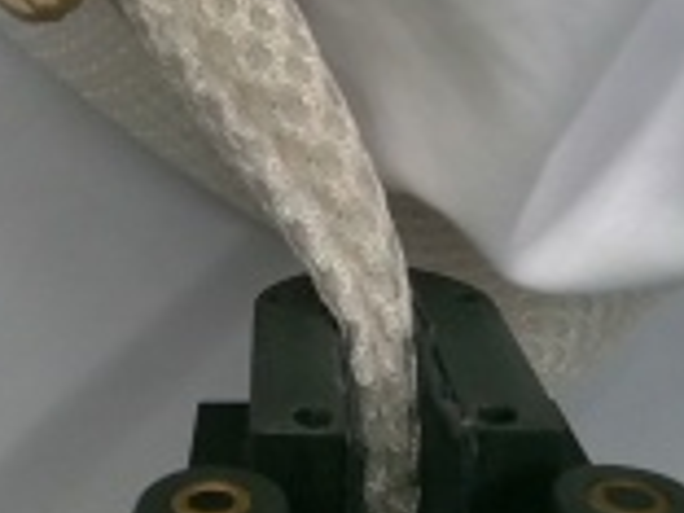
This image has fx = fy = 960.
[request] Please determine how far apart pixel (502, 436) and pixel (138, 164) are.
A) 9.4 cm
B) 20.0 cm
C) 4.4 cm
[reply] A
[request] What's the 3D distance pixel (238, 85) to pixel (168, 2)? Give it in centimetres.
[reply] 0.9 cm.
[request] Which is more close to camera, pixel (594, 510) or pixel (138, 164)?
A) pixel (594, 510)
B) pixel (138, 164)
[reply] A
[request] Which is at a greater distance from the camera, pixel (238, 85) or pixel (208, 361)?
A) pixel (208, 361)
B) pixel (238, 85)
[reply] A
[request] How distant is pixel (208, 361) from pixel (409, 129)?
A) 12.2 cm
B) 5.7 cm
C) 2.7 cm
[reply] B
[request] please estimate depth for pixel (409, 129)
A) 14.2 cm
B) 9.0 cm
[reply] B
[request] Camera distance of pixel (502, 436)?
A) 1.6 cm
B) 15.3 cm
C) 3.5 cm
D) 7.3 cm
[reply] D
